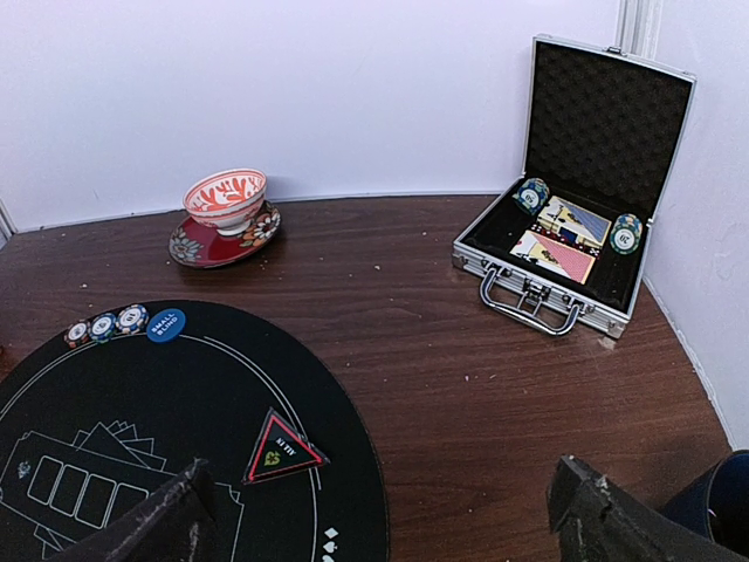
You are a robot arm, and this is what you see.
Q1. Side offset from my fingertips to the small black triangle marker at (282, 453)? A rough figure will do. Use a full sentence.
A1. The left/right displacement of the small black triangle marker at (282, 453) relative to the tool tip is 8 centimeters to the left.

Q2. What is the separation between the fingertips and the blue-white chip at (167, 322)? A rough figure will do. Use a full sentence.
A2. The separation between the fingertips and the blue-white chip at (167, 322) measures 38 centimeters.

Q3. If we only count the gripper's forward direction, how far is the small black triangle marker at (282, 453) from the fingertips? A rough figure will do. Use a full sentence.
A3. For the fingertips to be even with the small black triangle marker at (282, 453), the arm must advance 14 centimeters.

